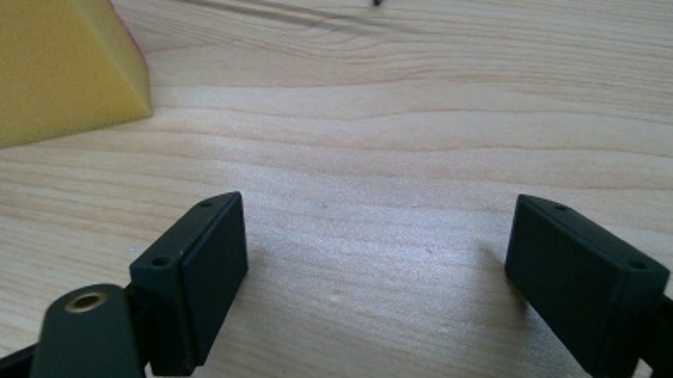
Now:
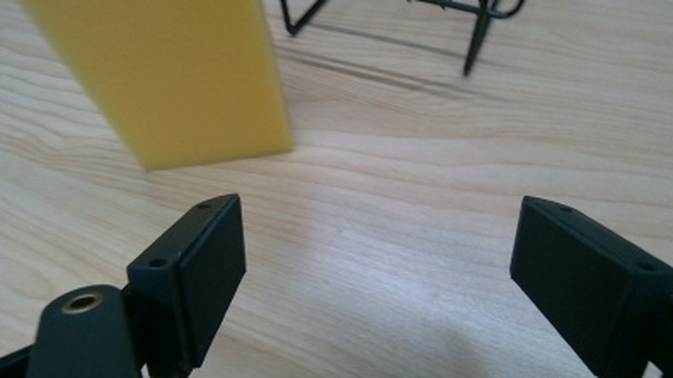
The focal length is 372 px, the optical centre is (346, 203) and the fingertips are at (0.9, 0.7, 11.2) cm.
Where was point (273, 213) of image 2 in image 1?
[123, 203]
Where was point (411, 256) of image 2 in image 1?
[306, 243]
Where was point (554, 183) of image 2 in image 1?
[484, 131]
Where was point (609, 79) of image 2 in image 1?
[543, 1]
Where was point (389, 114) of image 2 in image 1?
[280, 59]
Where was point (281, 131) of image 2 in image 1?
[134, 100]
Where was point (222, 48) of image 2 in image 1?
out of view
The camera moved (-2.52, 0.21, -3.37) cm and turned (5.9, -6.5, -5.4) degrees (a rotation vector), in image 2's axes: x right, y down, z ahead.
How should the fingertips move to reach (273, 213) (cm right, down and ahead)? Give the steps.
In image 1: (123, 203)
Lens distortion: small
Corrected for the turn = (123, 203) rotated by (-5.9, 6.5, 5.4) degrees = (176, 222)
Parallax in x = 176 − 273 = -97 px
Pixels from centre = 176 − 346 = -170 px
Depth = (focal length × move right − pixels from centre × move ahead) / parallax = (372 × (-2.52) − (-170) × (-3.37)) / (-97) = (-937.44 − 572.9) / (-97) = -1510.34 / (-97) = 15.6 cm
Right of the camera = (x − centre x) × depth / focal length = (273 − 346) × 15.6 / 372 = -3.1 cm
Down from the camera = (y − centre y) × depth / focal length = (213 − 203) × 15.6 / 372 = 0.4 cm
Offset = (right, down, depth) − fingertips = (-3.1, 0.4, 15.6) − (0.9, 0.7, 11.2) = (-4.0, -0.3, 4.4) cm
Between the fingers? no
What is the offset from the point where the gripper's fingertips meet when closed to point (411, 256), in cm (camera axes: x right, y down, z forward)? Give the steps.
In image 1: (306, 243)
Lens distortion: small
Corrected for the turn = (306, 243) rotated by (-5.9, 6.5, 5.4) degrees = (343, 280)
Parallax in x = 343 − 411 = -68 px
Pixels from centre = 343 − 346 = -3 px
Depth = (focal length × move right − pixels from centre × move ahead) / parallax = (372 × (-2.52) − (-3) × (-3.37)) / (-68) = (-937.44 − 10.11) / (-68) = -947.55 / (-68) = 13.9 cm
Right of the camera = (x − centre x) × depth / focal length = (411 − 346) × 13.9 / 372 = 2.4 cm
Down from the camera = (y − centre y) × depth / focal length = (256 − 203) × 13.9 / 372 = 2.0 cm
Offset = (right, down, depth) − fingertips = (2.4, 2.0, 13.9) − (0.9, 0.7, 11.2) = (1.5, 1.3, 2.7) cm
Between the fingers? no
